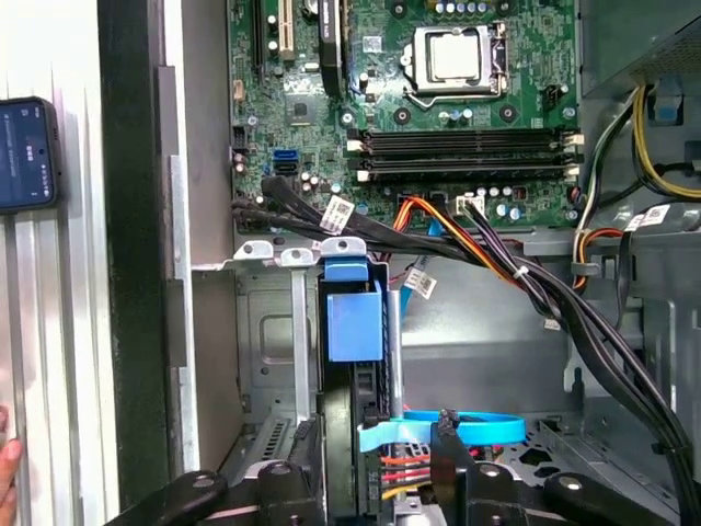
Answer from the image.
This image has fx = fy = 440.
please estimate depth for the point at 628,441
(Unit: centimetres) 26.8 cm
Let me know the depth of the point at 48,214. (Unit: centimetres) 32.2 cm
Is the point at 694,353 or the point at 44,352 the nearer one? The point at 694,353
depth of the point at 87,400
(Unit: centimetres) 32.6 cm
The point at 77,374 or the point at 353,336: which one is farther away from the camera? The point at 77,374
